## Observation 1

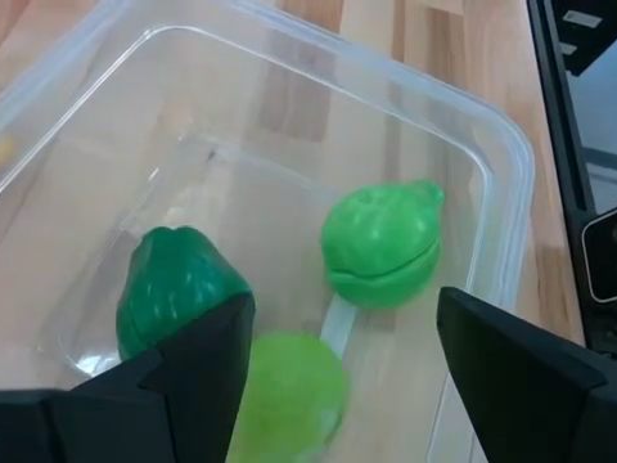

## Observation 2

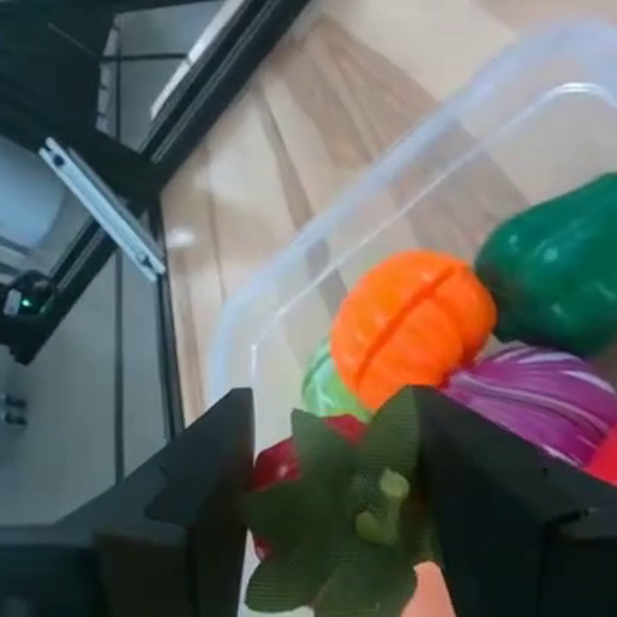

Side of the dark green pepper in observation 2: right.
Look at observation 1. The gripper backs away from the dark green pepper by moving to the right.
